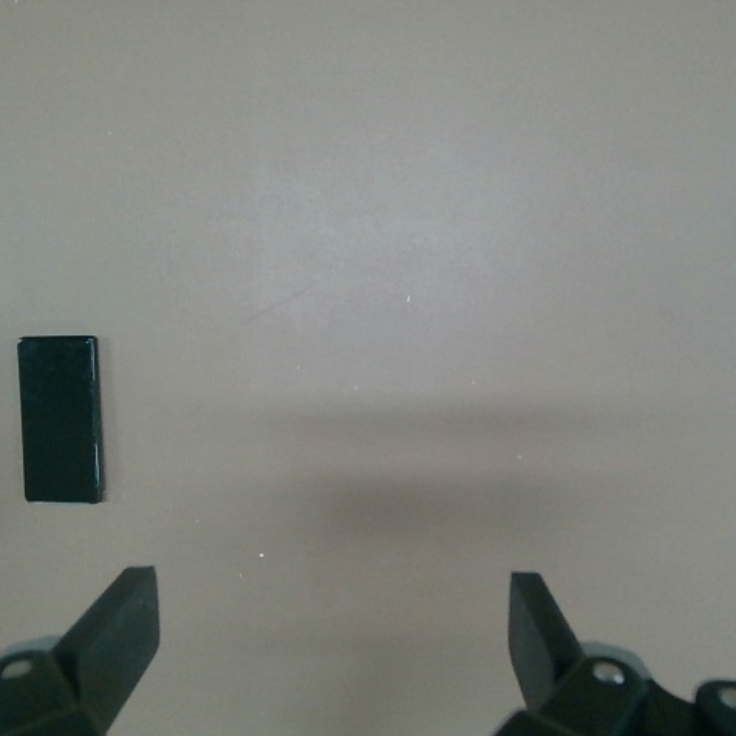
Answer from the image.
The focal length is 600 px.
Question: Looking at the picture, what's the actual width of the phone at <57, 365>? Don't use digits.
Answer: Eight centimetres.

Question: Length of the phone at <57, 365> (longest side)? Don't use digits.
Answer: Sixteen centimetres.

Question: How far off is the phone at <57, 365> from whoever took this picture? Don't use digits.
Answer: Fifty-five centimetres.

